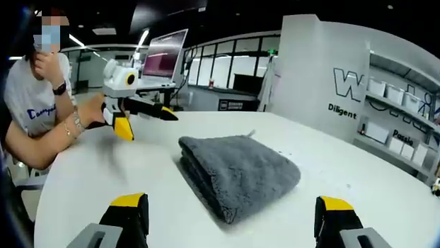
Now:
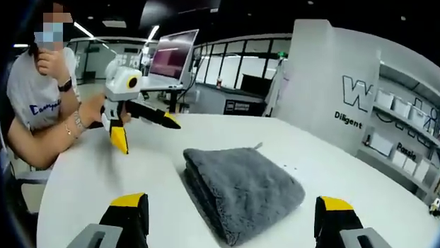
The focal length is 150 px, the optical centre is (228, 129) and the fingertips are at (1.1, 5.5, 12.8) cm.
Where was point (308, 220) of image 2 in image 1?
[307, 199]
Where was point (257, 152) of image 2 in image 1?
[250, 139]
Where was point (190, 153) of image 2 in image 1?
[184, 140]
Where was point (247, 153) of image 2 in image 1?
[240, 140]
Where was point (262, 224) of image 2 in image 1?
[259, 201]
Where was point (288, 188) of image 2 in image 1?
[283, 167]
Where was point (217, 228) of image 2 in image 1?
[214, 208]
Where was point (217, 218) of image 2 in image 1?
[213, 197]
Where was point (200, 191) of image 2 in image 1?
[196, 174]
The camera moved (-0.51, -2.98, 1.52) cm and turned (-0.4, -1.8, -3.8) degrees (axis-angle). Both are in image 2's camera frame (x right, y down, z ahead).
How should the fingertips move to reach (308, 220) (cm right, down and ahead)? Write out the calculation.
In image 1: (307, 199)
Lens distortion: too large to triangulate
Depth ~ 21.4 cm
Right of the camera ~ 15.1 cm
Down from the camera ~ 17.0 cm
From the fingertips = (right, down, depth) - fingertips = (15.1, 17.0, 21.4) - (1.1, 5.5, 12.8) = (14.0, 11.5, 8.6) cm
Would closing now pinch that exact spot? no
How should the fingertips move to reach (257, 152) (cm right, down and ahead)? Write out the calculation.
In image 1: (250, 139)
Lens distortion: too large to triangulate
Depth ~ 34.4 cm
Right of the camera ~ 6.8 cm
Down from the camera ~ 5.5 cm
From the fingertips = (right, down, depth) - fingertips = (6.8, 5.5, 34.4) - (1.1, 5.5, 12.8) = (5.7, 0.0, 21.6) cm
Would closing now pinch that exact spot? no
